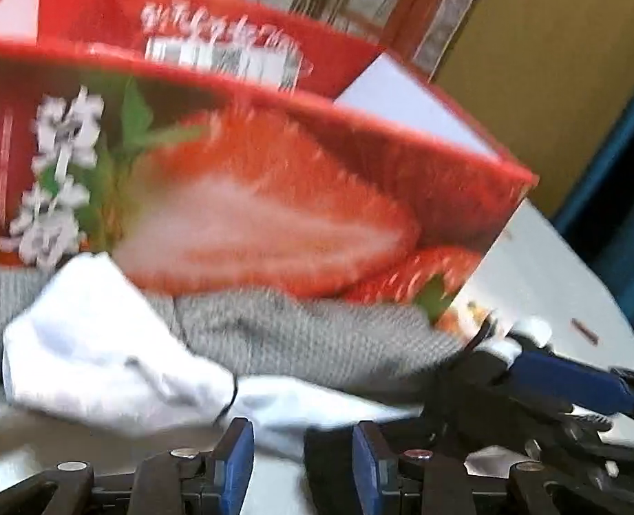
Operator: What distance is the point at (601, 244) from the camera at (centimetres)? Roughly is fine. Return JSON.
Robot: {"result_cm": 70}
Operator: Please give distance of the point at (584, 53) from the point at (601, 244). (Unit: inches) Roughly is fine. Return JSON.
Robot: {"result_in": 12}
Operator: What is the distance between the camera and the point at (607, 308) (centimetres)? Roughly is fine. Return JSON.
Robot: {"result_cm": 51}
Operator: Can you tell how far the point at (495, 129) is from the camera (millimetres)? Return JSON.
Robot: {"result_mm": 752}
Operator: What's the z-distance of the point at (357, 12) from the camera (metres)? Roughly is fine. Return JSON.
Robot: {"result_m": 0.64}
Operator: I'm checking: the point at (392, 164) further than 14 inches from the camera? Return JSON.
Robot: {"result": false}
